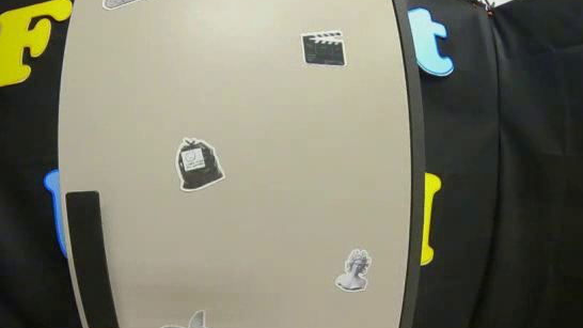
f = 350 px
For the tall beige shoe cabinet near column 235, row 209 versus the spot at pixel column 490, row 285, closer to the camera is the tall beige shoe cabinet near column 235, row 209.
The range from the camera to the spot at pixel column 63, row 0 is 74.9 cm.
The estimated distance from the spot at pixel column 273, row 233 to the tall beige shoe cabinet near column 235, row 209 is 4.4 cm.
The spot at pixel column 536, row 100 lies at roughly 86.8 cm from the camera.
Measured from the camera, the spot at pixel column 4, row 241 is 63.4 cm away.
